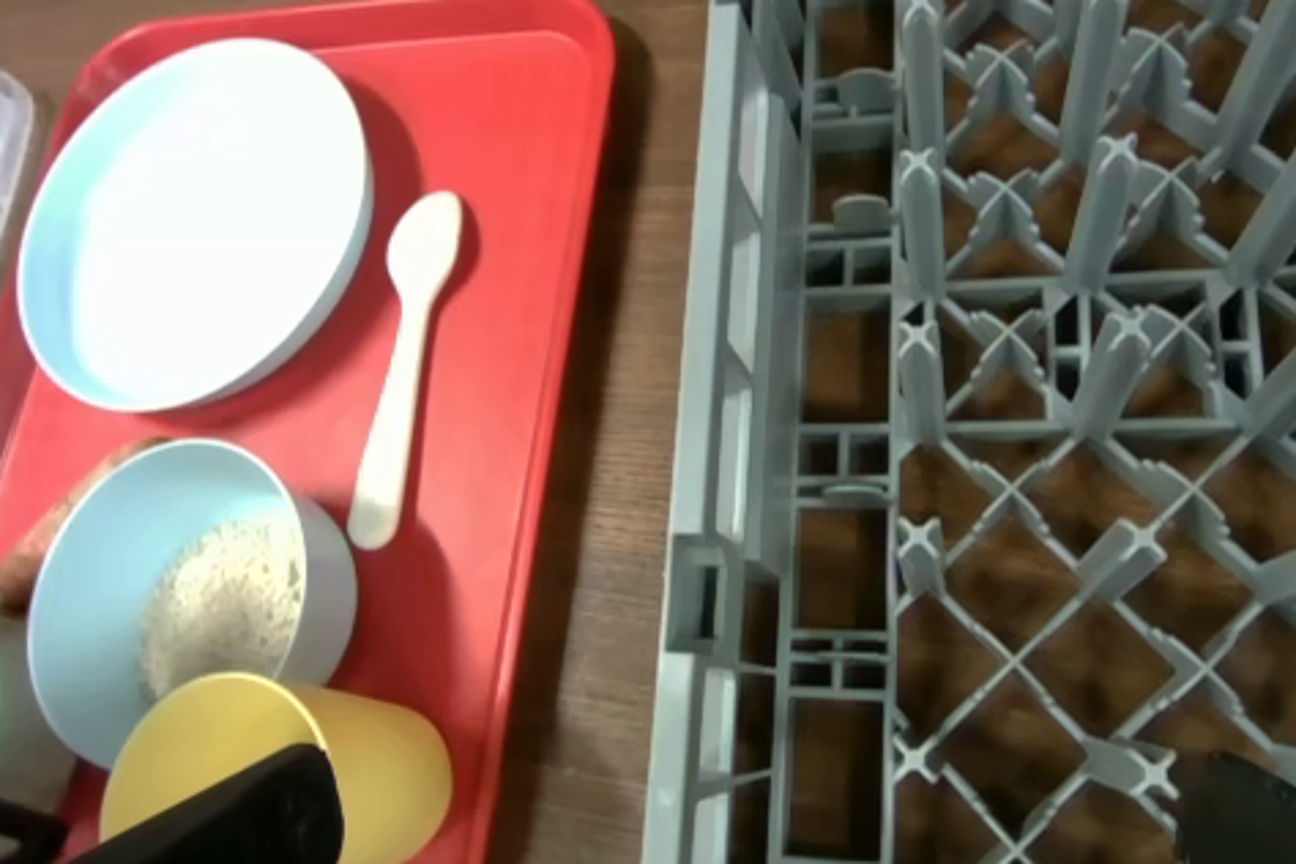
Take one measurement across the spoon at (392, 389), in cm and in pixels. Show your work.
Real size ≈ 15.5 cm
Edges: (359, 544), (435, 191)
Apparent size = √((435 - 359)² + (544 - 191)²) = 361 px
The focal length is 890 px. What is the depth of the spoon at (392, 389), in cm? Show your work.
Depth = focal length · real size / apparent size = 890 · 15.5 / 361 = 38.2 cm
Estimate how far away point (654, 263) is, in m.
0.359
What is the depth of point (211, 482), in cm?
34.2
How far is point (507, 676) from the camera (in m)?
0.313
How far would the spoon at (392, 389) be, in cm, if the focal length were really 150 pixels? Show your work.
Depth = focal length · real size / apparent size = 150 · 15.5 / 361 = 6.4 cm
